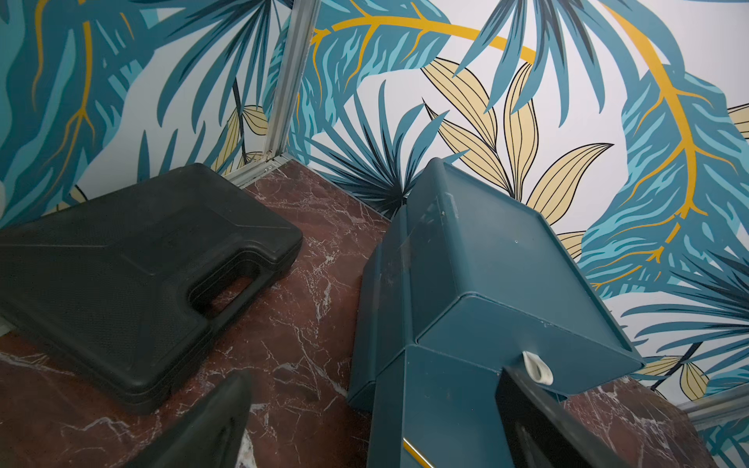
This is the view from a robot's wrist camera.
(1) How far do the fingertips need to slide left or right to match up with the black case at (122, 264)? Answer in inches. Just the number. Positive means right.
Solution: -9.2
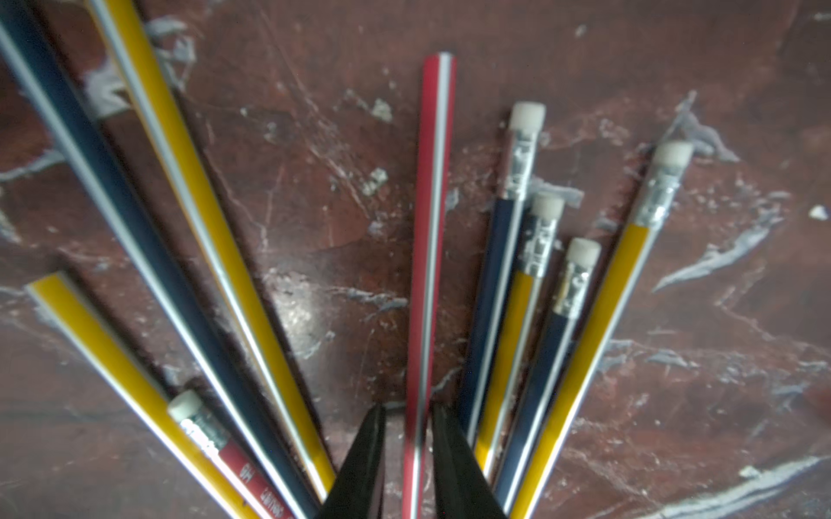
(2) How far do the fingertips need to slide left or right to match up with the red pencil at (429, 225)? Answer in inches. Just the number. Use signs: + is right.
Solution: +0.2
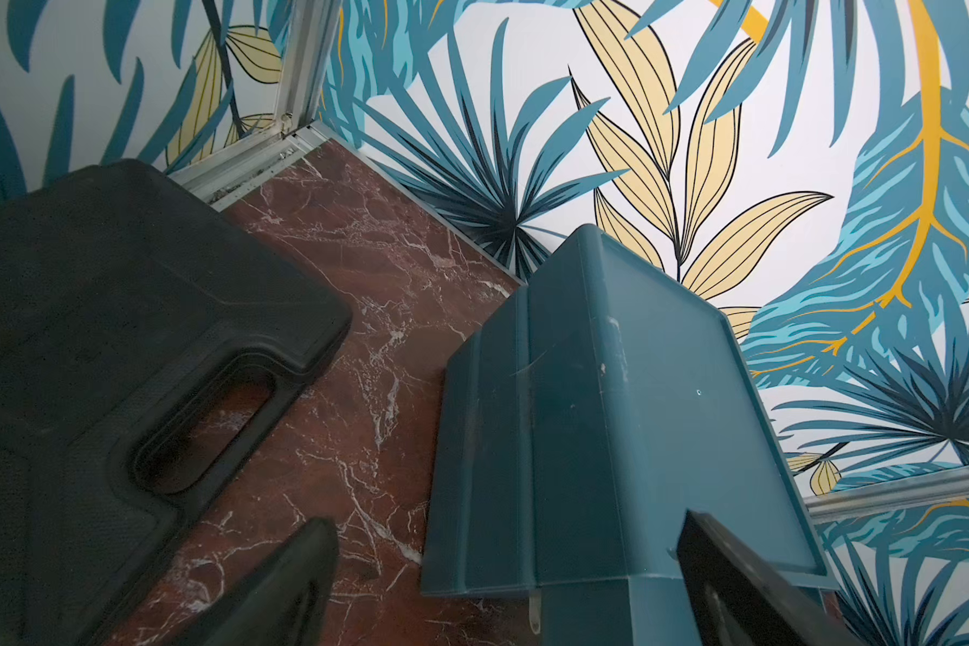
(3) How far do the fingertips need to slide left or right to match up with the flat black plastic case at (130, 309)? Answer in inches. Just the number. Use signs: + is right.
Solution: -8.9
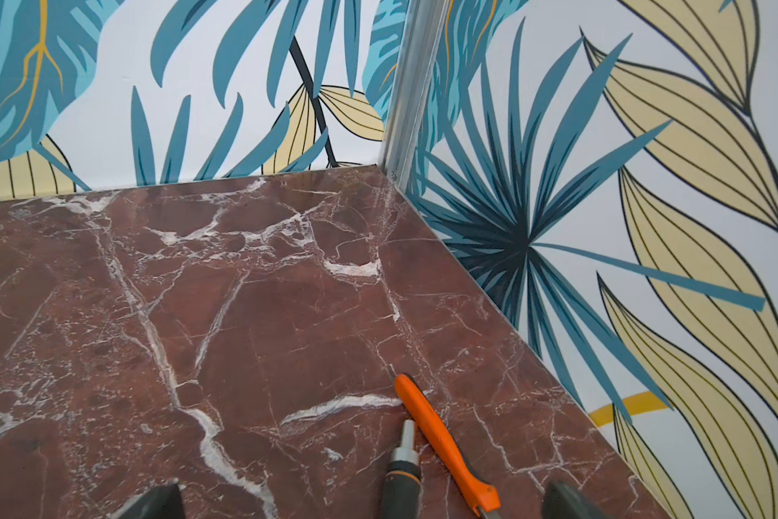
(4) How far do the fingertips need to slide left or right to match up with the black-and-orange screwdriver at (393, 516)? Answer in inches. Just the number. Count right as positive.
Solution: +0.8
